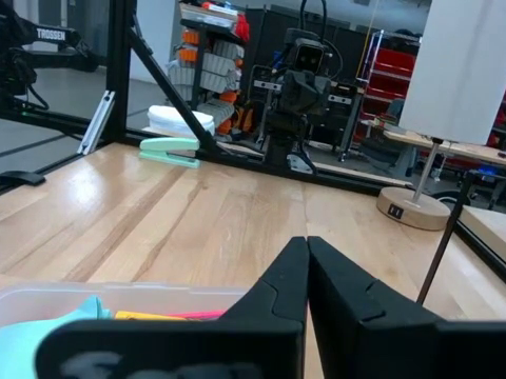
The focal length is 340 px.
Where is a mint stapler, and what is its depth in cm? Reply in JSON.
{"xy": [158, 147], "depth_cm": 67.8}
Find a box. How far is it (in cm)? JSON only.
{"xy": [32, 301], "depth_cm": 26.9}
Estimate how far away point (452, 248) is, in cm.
57.9
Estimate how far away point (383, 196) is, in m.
0.679
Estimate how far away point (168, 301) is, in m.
0.295
